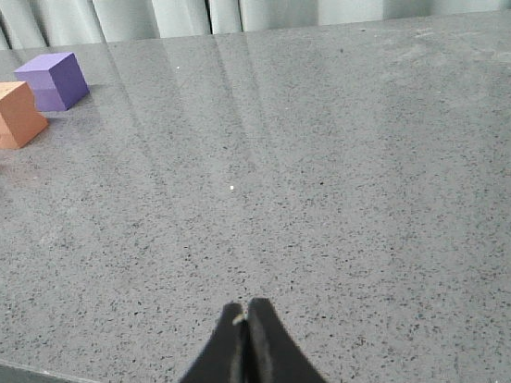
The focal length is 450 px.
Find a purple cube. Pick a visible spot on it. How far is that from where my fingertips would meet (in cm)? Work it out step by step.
Where the fingertips would meet: at (256, 336), depth ~ 11.7 cm
Purple cube: at (54, 76), depth ~ 61.3 cm
Forward = object depth - fingertip depth = 61.3 - 11.7 = 49.6 cm
Right of the fingertips ~ -25.8 cm
Down from the fingertips ~ -21.2 cm
Total distance = sqrt(forward**2 + right**2 + down**2) = sqrt(49.6**2 + (-25.8)**2 + (-21.2)**2) = 59.8 cm
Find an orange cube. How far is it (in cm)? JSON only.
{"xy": [0, 111], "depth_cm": 53.8}
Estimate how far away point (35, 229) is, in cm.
42.7
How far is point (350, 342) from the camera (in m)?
0.276
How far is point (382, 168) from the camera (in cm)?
40.4
